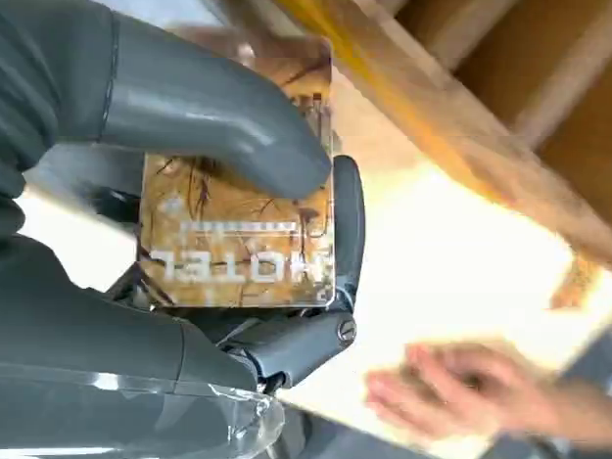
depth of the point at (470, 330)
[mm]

Somewhere near 350 mm.

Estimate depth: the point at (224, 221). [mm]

Maybe 126 mm.

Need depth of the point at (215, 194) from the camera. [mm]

125 mm from the camera.

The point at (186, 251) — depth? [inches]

I'd estimate 5 in.

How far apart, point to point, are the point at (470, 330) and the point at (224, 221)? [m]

About 0.29 m apart.

